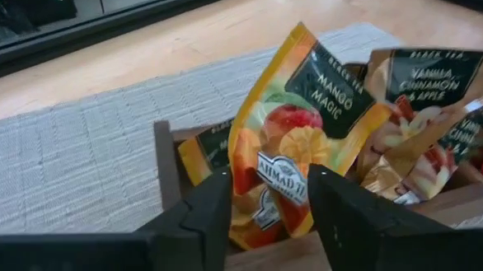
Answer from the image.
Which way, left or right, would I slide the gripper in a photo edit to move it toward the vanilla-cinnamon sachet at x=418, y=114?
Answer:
right
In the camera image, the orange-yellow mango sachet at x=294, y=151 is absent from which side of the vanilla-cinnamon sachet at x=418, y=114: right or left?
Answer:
right
